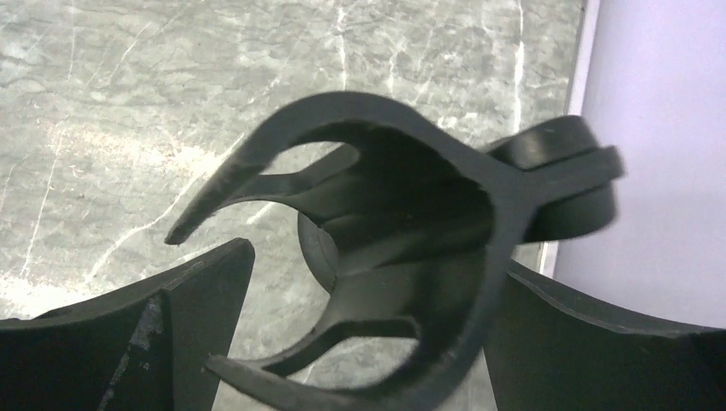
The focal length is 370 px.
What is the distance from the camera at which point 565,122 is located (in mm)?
60

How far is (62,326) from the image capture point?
0.061 meters

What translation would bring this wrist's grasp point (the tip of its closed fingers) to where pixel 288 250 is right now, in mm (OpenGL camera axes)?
(-46, -11, -85)

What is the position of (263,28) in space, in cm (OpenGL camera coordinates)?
(-7.2, 11.8, -24.8)

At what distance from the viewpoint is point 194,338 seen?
10.3cm

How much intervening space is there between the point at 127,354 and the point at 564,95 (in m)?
0.289

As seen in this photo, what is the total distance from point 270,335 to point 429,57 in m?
0.211

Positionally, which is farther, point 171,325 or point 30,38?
point 30,38

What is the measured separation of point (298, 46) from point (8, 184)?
7.74 inches

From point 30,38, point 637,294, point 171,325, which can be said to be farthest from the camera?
point 30,38

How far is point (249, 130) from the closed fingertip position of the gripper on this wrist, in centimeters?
13.3

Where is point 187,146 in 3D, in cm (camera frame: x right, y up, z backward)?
(-11.5, 3.6, -23.5)

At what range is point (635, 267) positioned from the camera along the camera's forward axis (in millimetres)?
217

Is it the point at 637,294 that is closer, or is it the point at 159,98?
the point at 637,294

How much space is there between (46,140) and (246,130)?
0.121 meters

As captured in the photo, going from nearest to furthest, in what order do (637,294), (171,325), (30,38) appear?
(171,325), (637,294), (30,38)

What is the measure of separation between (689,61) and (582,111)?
6.6 centimetres

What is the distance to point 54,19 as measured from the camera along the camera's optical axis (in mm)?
236

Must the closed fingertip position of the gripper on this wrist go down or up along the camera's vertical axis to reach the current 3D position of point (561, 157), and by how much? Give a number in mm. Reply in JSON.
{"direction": "up", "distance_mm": 26}

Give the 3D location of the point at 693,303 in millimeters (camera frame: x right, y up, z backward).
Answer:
(159, -49, -181)

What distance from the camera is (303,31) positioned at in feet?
0.823

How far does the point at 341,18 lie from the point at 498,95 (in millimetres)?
122

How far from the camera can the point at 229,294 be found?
128 mm

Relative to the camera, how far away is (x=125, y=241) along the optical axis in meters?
0.225

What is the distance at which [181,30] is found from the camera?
243 millimetres

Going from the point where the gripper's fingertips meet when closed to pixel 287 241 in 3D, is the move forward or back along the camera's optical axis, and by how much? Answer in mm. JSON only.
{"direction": "forward", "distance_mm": 86}

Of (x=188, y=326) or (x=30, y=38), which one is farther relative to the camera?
(x=30, y=38)
